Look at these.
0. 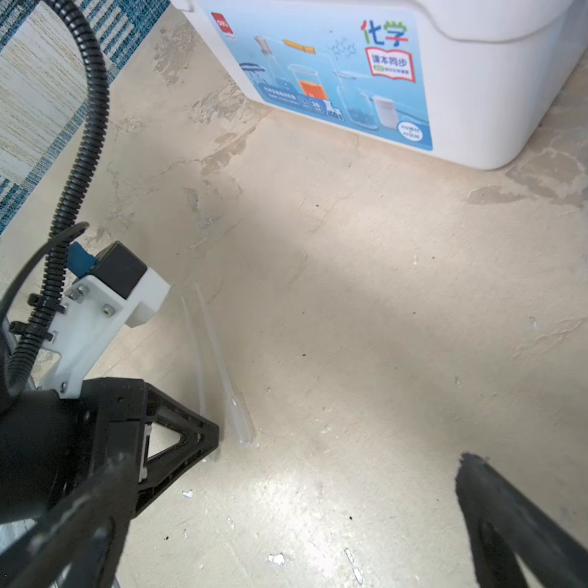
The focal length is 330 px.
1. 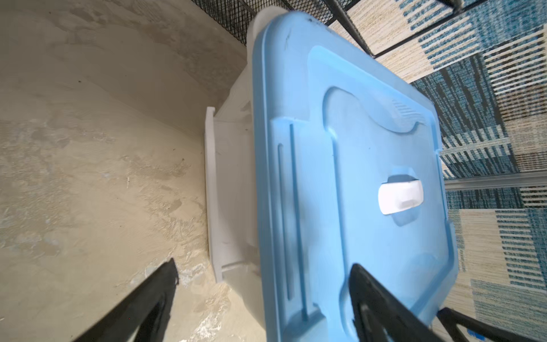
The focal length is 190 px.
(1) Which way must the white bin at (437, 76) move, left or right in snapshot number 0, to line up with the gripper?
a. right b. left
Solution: b
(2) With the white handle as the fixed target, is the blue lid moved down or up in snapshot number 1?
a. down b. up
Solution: a
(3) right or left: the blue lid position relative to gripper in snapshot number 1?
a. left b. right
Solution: b
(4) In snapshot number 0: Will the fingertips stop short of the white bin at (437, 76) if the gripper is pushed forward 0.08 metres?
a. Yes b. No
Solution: a
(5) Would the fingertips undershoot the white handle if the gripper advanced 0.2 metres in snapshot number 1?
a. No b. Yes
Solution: a
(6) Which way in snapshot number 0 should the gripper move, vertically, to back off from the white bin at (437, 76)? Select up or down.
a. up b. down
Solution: b
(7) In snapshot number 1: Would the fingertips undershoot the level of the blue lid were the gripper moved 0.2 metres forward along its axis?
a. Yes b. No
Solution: b
